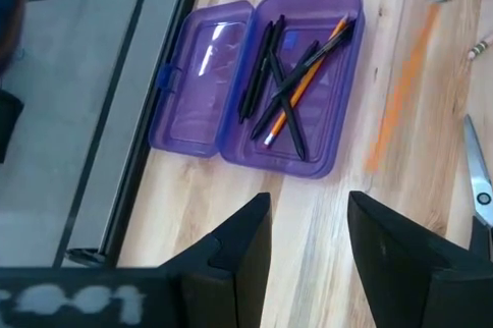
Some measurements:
In a NumPy image array indexed as img[row, col] with row 0 at the top, is the row index of the scissor blade smaller than that of the orange pencil at pixel x=339, y=28?
A: no B: yes
Answer: A: no
Should a centred tool travel away from or towards the left side of the frame to grab the scissor blade?
A: towards B: away from
Answer: B: away from
If image x increased to the left instead, would the x of the orange pencil at pixel x=339, y=28 minus the x of the scissor blade be negative or positive?
A: negative B: positive
Answer: B: positive
If this photo were rotated a full 360 degrees, would the orange pencil at pixel x=339, y=28 end up to the right or left of the scissors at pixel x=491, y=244?
A: left B: right
Answer: A: left
Suppose the picture is rotated 270 degrees counterclockwise. Is the pale wooden pencil at pixel x=482, y=46 then in the top or bottom half?
A: bottom B: top
Answer: A: bottom
